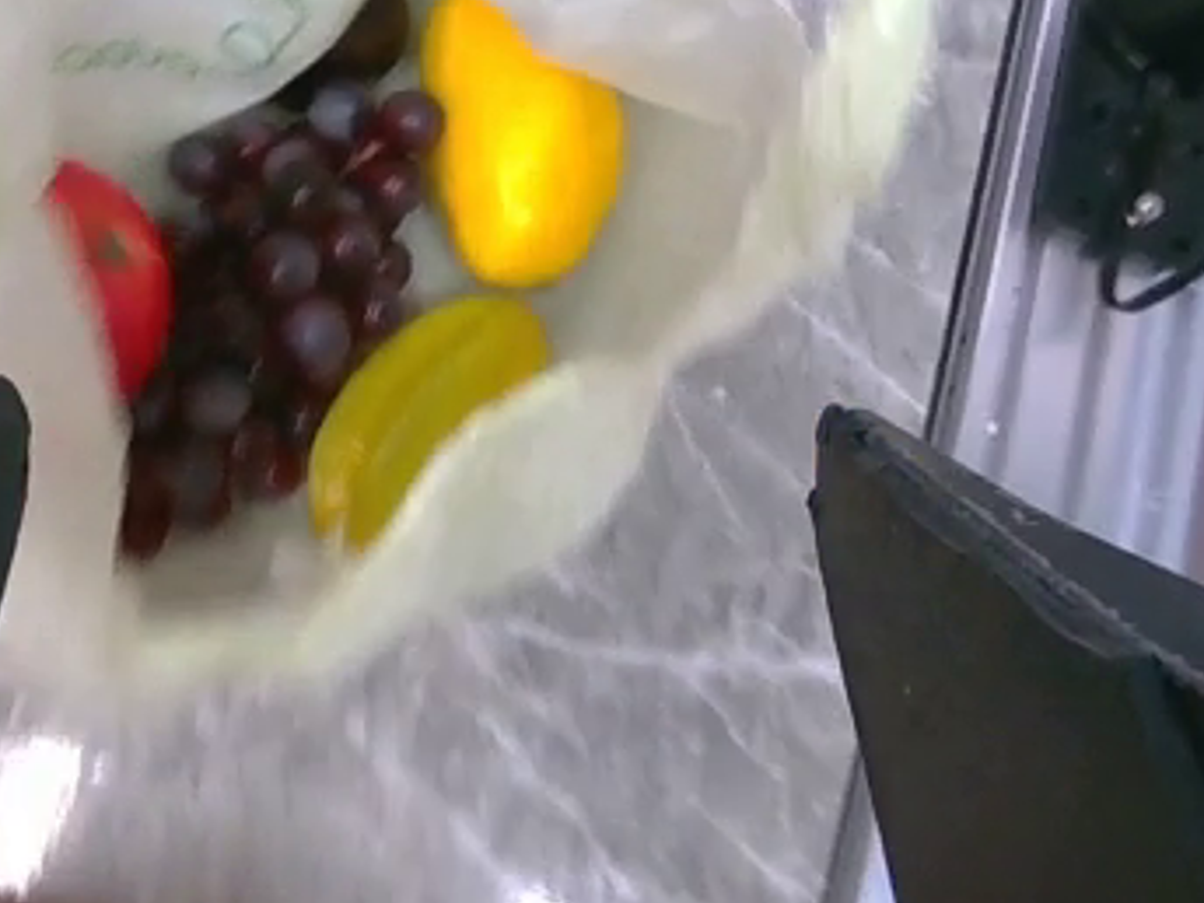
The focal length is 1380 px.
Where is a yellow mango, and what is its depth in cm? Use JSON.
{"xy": [519, 138], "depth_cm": 42.6}
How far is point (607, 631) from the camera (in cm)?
44.1
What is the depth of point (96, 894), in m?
0.40
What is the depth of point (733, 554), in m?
0.45
